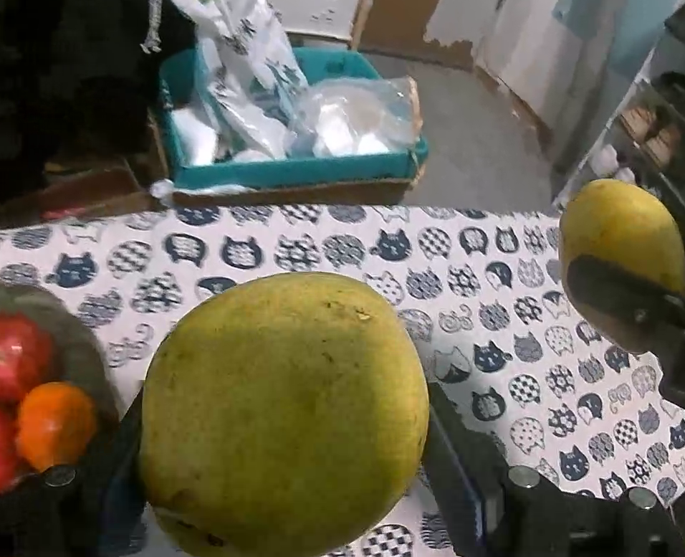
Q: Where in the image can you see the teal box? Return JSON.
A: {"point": [292, 170]}
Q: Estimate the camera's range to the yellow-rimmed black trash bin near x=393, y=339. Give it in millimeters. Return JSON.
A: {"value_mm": null}
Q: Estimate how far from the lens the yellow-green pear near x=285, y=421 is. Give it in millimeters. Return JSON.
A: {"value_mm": 78}
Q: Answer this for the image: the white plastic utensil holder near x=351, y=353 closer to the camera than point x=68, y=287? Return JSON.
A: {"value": null}
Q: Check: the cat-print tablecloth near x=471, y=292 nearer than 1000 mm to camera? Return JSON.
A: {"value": true}
